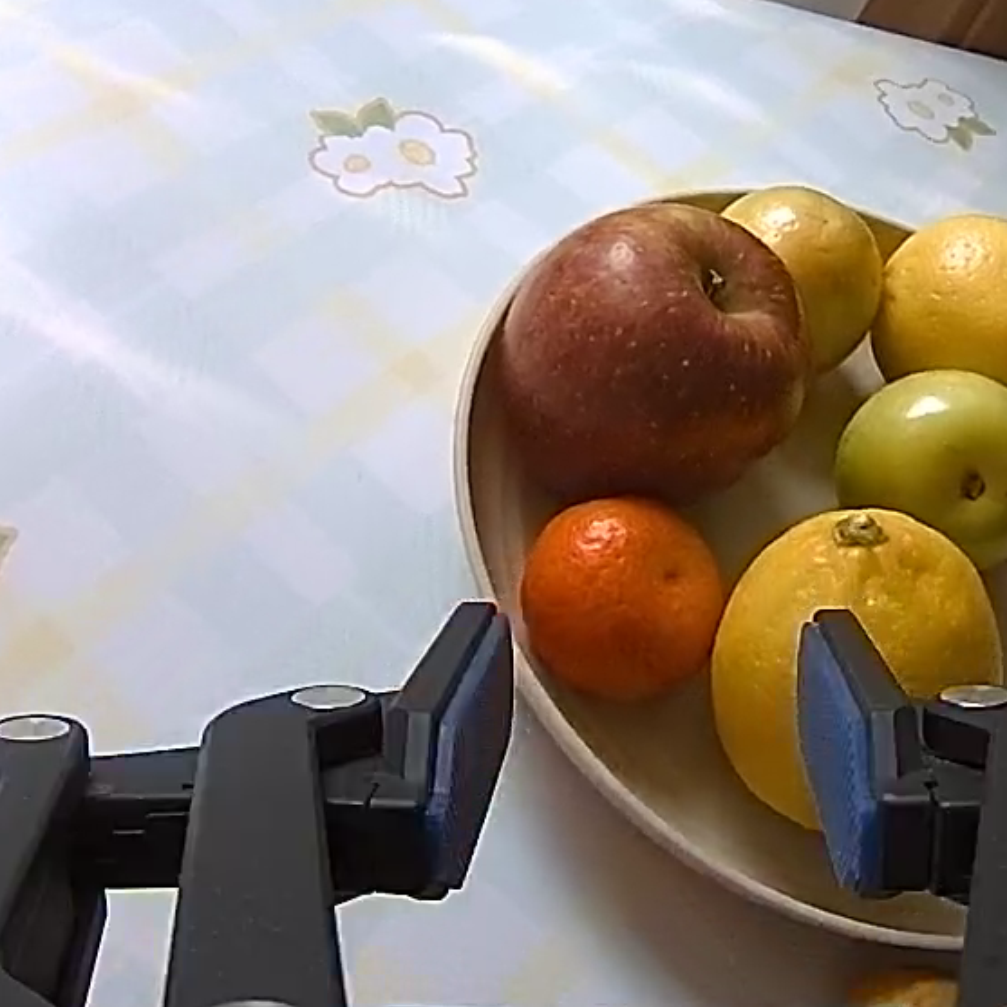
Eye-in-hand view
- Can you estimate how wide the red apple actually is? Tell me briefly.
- Roughly 0.062m.
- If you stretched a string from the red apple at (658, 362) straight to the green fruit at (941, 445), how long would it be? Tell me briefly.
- 0.068m or so.
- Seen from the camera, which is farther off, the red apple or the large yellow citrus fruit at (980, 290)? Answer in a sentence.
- It would be the large yellow citrus fruit.
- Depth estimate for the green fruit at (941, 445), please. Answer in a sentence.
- It's about 0.279m away.
